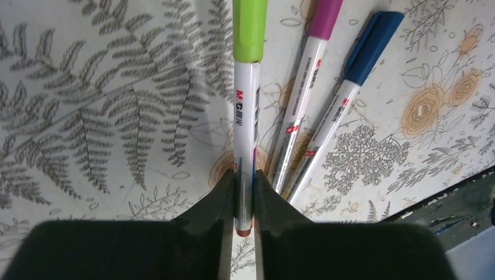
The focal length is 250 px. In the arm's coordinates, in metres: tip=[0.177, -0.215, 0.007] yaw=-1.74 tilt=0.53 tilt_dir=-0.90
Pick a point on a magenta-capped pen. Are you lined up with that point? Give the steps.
Magenta-capped pen: at (319, 39)
Spot straight below the gripper: (241, 171)
Gap right in the picture: about 0.038 m
Gap up in the picture: about 0.074 m
Picture right, in the arm's axes = (cos(yaw), sin(yaw)) = (cos(-1.74), sin(-1.74)) = (-0.168, -0.986)
Picture up, in the arm's axes = (-sin(yaw), cos(yaw)) = (0.986, -0.168)
Move = gap right * picture right + gap up * picture up = 0.038 * (-0.168, -0.986) + 0.074 * (0.986, -0.168) = (0.067, -0.050) m
New position = tip + move = (0.177, -0.215) + (0.067, -0.050) = (0.244, -0.265) m
Length of the move = sqrt(0.067^2 + (-0.050)^2) = 0.084 m
Lined up (within 0.02 m)? 0.084 >= 0.02, so no
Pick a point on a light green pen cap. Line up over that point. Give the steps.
Light green pen cap: at (250, 27)
Spot straight below the gripper: (241, 171)
Gap right in the picture: about -0.009 m (measured parallel to the ground, though from here the point appears right of the landing spot)
Gap up in the picture: about 0.082 m
Picture right, in the arm's axes = (cos(yaw), sin(yaw)) = (cos(-1.74), sin(-1.74)) = (-0.168, -0.986)
Picture up, in the arm's axes = (-sin(yaw), cos(yaw)) = (0.986, -0.168)
Move = gap right * picture right + gap up * picture up = -0.009 * (-0.168, -0.986) + 0.082 * (0.986, -0.168) = (0.082, -0.005) m
New position = tip + move = (0.177, -0.215) + (0.082, -0.005) = (0.259, -0.220) m
Length of the move = sqrt(0.082^2 + (-0.005)^2) = 0.082 m
Lined up to begin with (within 0.02 m)? 0.082 >= 0.02, so no
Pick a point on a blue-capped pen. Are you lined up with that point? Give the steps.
Blue-capped pen: at (386, 20)
Spot straight below the gripper: (241, 171)
Gap right in the picture: about 0.078 m
Gap up in the picture: about 0.082 m
Picture right, in the arm's axes = (cos(yaw), sin(yaw)) = (cos(-1.74), sin(-1.74)) = (-0.168, -0.986)
Picture up, in the arm's axes = (-sin(yaw), cos(yaw)) = (0.986, -0.168)
Move = gap right * picture right + gap up * picture up = 0.078 * (-0.168, -0.986) + 0.082 * (0.986, -0.168) = (0.068, -0.091) m
New position = tip + move = (0.177, -0.215) + (0.068, -0.091) = (0.245, -0.306) m
Length of the move = sqrt(0.068^2 + (-0.091)^2) = 0.114 m
Lined up (within 0.02 m)? 0.114 >= 0.02, so no
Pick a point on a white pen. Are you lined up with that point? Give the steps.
White pen: at (244, 125)
Spot straight below the gripper: (241, 171)
Gap right in the picture: about -0.010 m
Gap up in the picture: about 0.045 m
Picture right, in the arm's axes = (cos(yaw), sin(yaw)) = (cos(-1.74), sin(-1.74)) = (-0.168, -0.986)
Picture up, in the arm's axes = (-sin(yaw), cos(yaw)) = (0.986, -0.168)
Move = gap right * picture right + gap up * picture up = -0.010 * (-0.168, -0.986) + 0.045 * (0.986, -0.168) = (0.046, 0.002) m
New position = tip + move = (0.177, -0.215) + (0.046, 0.002) = (0.223, -0.213) m
Length of the move = sqrt(0.046^2 + 0.002^2) = 0.046 m
Lined up (within 0.02 m)? 0.046 >= 0.02, so no
